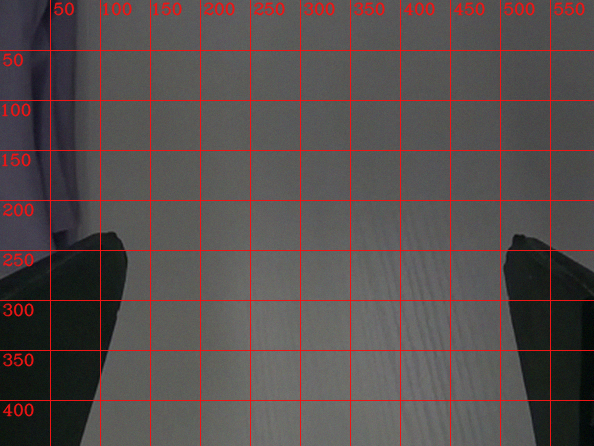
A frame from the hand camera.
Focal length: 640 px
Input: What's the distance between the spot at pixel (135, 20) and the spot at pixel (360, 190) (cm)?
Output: 17.1
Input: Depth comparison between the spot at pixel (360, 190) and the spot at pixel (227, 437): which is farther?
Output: spot at pixel (227, 437)
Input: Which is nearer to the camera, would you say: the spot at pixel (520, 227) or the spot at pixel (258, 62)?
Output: spot at pixel (520, 227)
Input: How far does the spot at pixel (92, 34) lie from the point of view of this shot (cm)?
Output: 38.1
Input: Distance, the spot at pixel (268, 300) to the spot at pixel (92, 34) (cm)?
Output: 19.4
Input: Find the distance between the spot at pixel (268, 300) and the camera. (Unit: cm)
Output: 33.3
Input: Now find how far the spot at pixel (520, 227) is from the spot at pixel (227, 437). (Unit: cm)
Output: 19.3
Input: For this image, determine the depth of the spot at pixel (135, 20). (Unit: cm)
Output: 36.4
